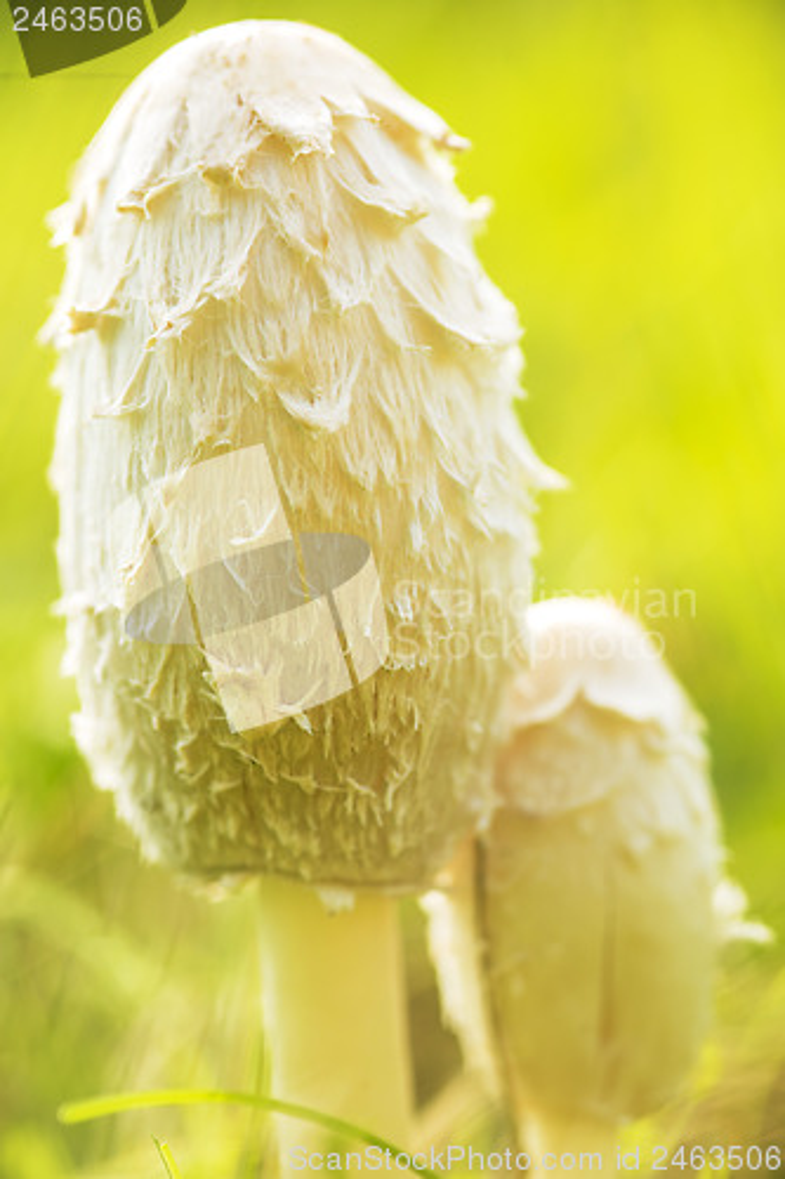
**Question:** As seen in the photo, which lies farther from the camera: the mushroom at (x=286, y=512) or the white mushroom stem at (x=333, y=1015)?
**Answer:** Looks like the white mushroom stem.

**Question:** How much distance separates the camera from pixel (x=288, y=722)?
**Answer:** I'd say 180 millimeters.

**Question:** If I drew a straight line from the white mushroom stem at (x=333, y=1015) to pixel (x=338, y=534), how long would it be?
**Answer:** About 65 millimeters, straight-line.

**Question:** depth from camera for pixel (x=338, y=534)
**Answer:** That's 175 millimeters.

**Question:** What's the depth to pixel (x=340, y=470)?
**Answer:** The camera is 174 millimeters from pixel (x=340, y=470).

